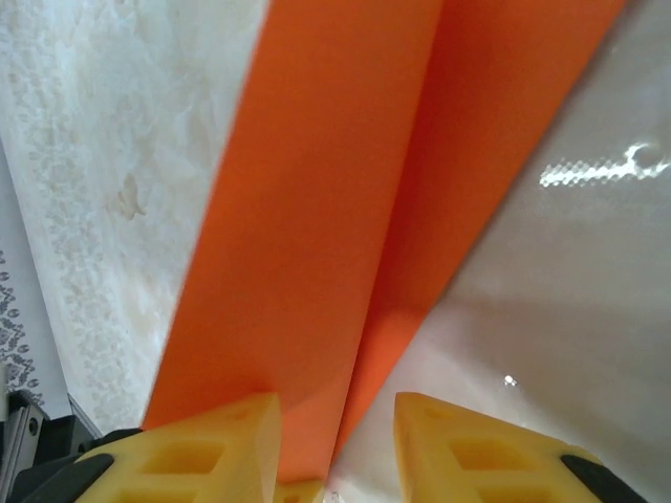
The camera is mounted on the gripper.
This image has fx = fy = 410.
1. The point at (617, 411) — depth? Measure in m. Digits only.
0.080
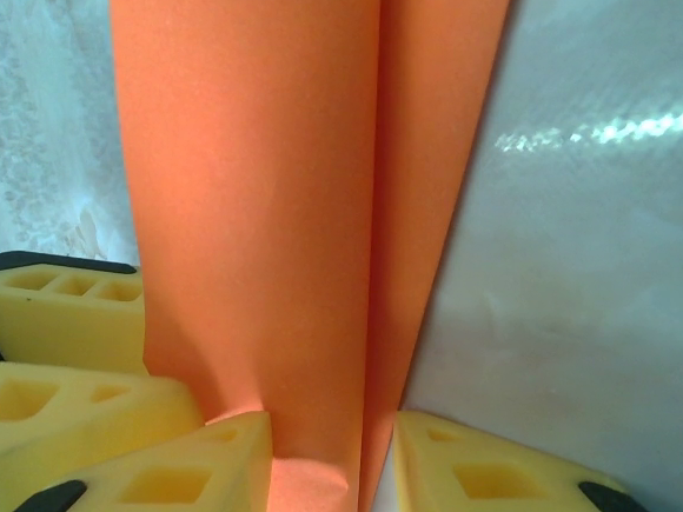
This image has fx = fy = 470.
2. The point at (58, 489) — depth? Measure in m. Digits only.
0.061
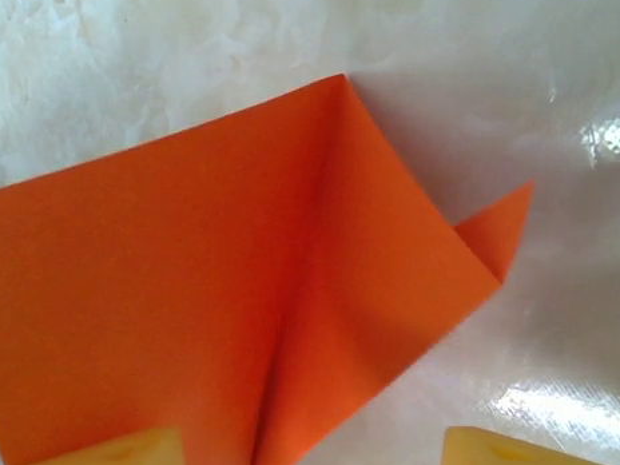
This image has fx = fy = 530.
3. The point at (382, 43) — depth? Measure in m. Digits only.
0.116
